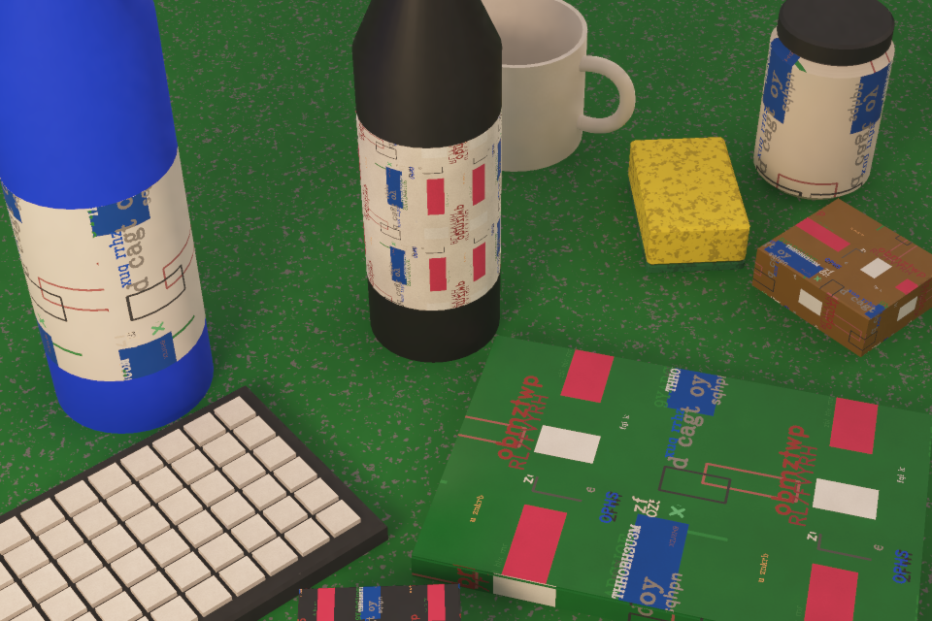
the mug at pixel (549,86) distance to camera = 98.3cm
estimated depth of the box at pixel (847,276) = 89.7cm
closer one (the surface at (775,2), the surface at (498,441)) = the surface at (498,441)
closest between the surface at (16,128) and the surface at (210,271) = the surface at (16,128)
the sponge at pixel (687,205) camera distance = 93.9cm
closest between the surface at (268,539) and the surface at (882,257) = the surface at (268,539)
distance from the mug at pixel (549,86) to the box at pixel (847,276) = 22.2cm
